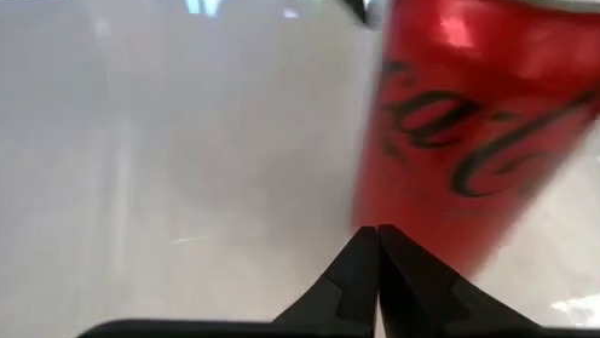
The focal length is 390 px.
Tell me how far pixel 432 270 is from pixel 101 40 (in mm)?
282

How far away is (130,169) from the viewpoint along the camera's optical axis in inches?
7.97

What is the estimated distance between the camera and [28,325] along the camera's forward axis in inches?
5.91

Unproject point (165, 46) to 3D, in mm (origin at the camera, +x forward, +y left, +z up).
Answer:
(275, 92, 83)

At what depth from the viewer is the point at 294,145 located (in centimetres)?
21.5

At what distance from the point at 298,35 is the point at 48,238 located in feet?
0.667

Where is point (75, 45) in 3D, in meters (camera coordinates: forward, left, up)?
(0.273, 0.150, 0.082)

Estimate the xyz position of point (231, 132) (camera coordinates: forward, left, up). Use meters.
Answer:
(0.221, 0.037, 0.020)

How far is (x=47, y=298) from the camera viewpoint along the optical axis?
0.516 ft

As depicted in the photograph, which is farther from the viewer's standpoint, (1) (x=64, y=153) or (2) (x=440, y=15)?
(1) (x=64, y=153)

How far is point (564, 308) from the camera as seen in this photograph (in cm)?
15.6

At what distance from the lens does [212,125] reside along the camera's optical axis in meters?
0.225

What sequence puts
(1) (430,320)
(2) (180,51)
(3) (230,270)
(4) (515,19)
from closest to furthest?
(1) (430,320)
(4) (515,19)
(3) (230,270)
(2) (180,51)

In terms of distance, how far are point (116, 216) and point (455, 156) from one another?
0.492 feet

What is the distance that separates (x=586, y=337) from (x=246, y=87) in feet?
0.764

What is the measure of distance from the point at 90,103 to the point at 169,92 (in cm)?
4.4

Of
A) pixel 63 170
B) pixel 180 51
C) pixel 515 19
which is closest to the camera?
pixel 515 19

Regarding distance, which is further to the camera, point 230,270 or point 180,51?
point 180,51

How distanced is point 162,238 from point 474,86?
5.57 inches

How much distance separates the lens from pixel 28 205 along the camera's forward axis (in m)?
0.187

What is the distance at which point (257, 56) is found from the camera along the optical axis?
0.271 m

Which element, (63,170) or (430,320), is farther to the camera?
(63,170)

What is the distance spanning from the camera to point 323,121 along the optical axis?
0.751 ft
